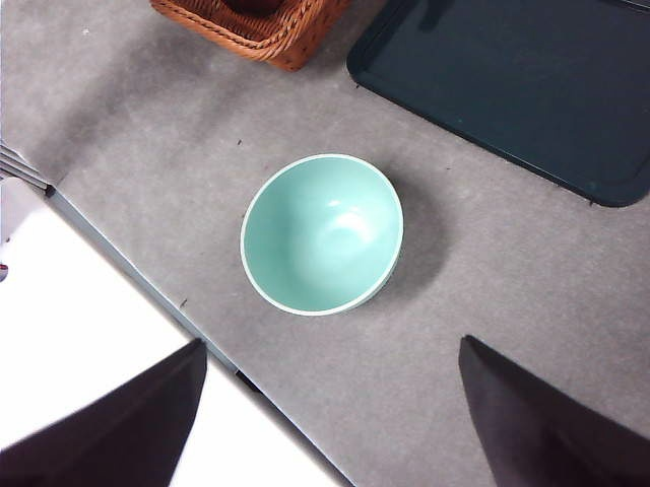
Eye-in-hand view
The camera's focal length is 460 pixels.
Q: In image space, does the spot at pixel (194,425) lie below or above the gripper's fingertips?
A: below
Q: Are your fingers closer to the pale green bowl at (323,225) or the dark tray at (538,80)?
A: pale green bowl
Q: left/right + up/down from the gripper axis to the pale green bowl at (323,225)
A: left: 0.8 cm and down: 5.2 cm
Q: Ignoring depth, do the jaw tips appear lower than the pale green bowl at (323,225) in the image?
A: yes
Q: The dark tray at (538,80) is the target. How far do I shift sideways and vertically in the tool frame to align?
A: right: 16.0 cm and up: 6.0 cm
